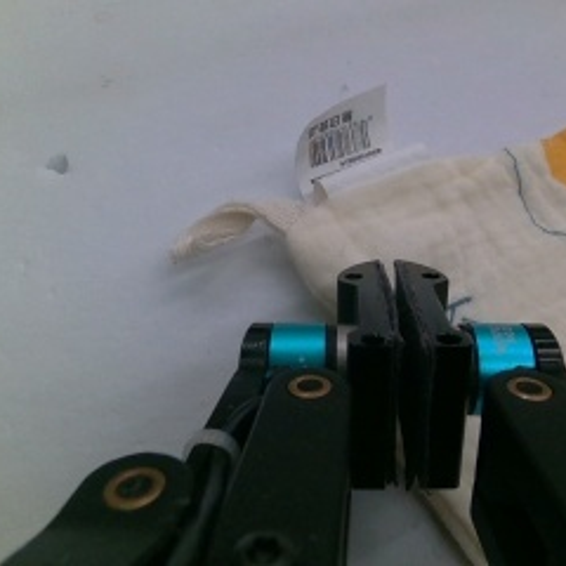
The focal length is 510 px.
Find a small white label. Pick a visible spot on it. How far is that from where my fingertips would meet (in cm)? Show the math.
Where the fingertips would meet: at (381, 316), depth ≈ 11.4 cm
Small white label: at (345, 137), depth ≈ 13.3 cm
Ahead = object depth − fingertip depth = 13.3 − 11.4 = 1.9 cm
Right of the fingertips ≈ -0.8 cm
Down from the fingertips ≈ -4.5 cm
Total distance = √(ahead² + right² + down²) = √(1.9² + (-0.8)² + (-4.5)²) = 4.9 cm
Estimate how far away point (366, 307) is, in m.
0.085
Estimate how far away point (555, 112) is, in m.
0.168
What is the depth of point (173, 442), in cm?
10.3
